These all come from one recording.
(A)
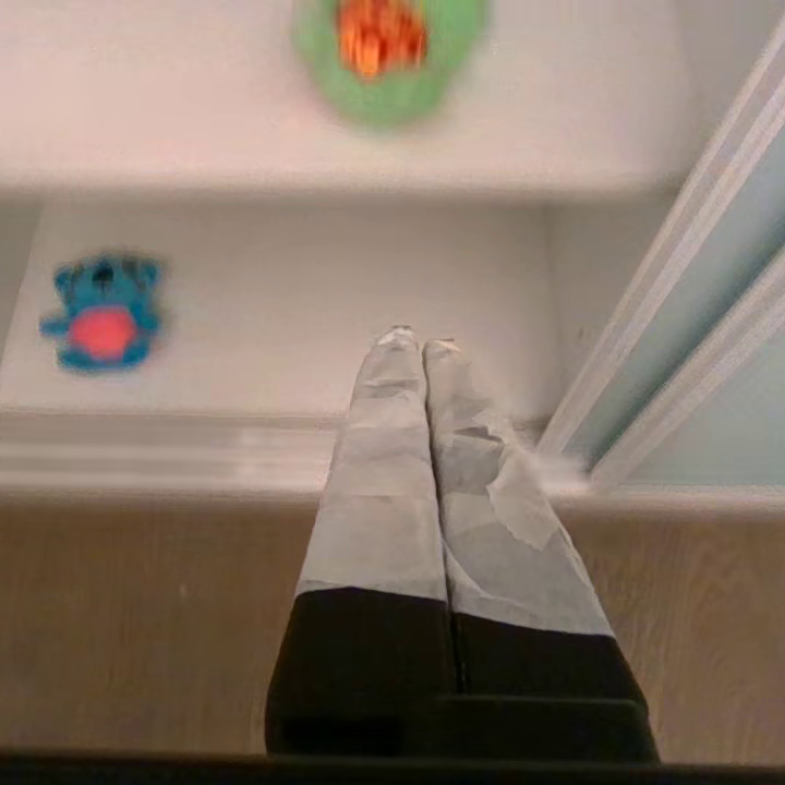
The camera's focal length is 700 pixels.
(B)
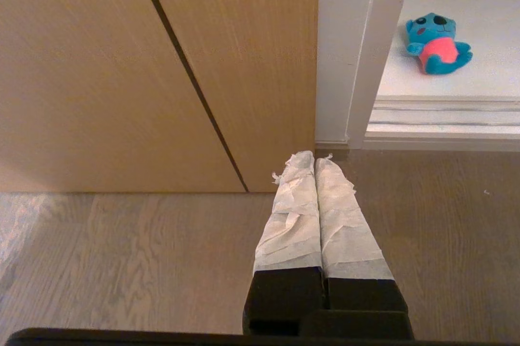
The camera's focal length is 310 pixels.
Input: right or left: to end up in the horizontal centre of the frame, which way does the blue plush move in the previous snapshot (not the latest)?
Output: right
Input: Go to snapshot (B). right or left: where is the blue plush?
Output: right
